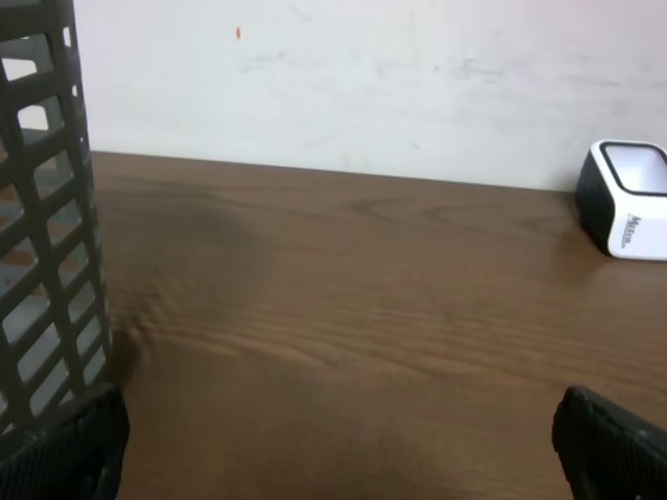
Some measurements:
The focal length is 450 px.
For this image, determine the depth of the spot at pixel (512, 79). Measure in inches.
Answer: That's 20.3 inches.
When you look at this photo, can you tell me which of the two, the spot at pixel (118, 465) or the spot at pixel (161, 117), is positioned farther away from the camera that took it?
Answer: Farther: the spot at pixel (161, 117)
Which lies at the greater depth: the spot at pixel (198, 175) or the spot at pixel (214, 234)?
Answer: That would be the spot at pixel (198, 175).
What's the z-distance of the spot at pixel (620, 29) from the camera? Measure in inches.
Answer: The spot at pixel (620, 29) sits about 19.1 inches away.
Is the spot at pixel (452, 175) out past 38 inches from the camera? Return a boolean.
Answer: False
Distance, the spot at pixel (214, 234) to the spot at pixel (452, 175)? Measure in inches.
Answer: About 12.4 inches.
